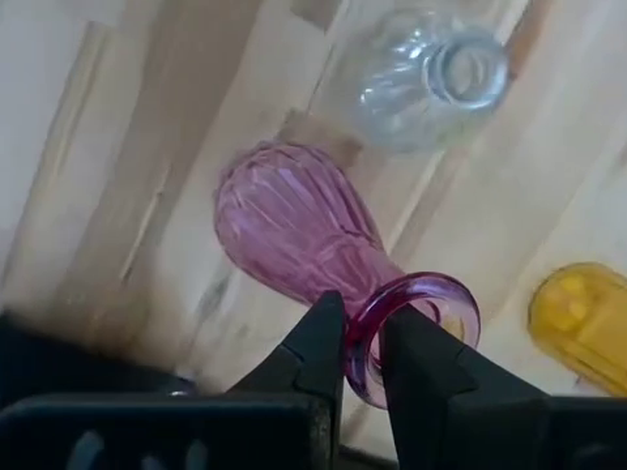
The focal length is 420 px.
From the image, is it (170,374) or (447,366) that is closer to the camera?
(447,366)

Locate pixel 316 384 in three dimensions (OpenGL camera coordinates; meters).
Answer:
(0.001, -0.022, -0.062)

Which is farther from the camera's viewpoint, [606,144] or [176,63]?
[606,144]

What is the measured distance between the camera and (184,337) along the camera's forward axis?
0.799ft

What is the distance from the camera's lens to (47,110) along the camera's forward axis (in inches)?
7.94

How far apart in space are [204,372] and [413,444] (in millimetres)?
198

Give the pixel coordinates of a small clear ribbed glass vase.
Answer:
(430, 72)

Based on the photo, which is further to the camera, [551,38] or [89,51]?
[551,38]

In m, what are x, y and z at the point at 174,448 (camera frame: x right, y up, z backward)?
(-0.012, -0.018, -0.036)

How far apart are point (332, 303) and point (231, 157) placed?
14.3 centimetres

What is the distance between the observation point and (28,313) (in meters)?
0.227

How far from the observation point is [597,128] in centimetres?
24.4

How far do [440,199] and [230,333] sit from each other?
0.145 meters

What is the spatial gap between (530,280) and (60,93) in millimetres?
283

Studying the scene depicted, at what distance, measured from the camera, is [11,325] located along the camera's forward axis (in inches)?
8.24

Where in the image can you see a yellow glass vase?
(618, 332)

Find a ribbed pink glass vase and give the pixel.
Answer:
[297,235]

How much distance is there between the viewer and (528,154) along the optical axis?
24.3cm

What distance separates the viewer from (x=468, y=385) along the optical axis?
6.1cm

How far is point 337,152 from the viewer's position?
0.742 ft
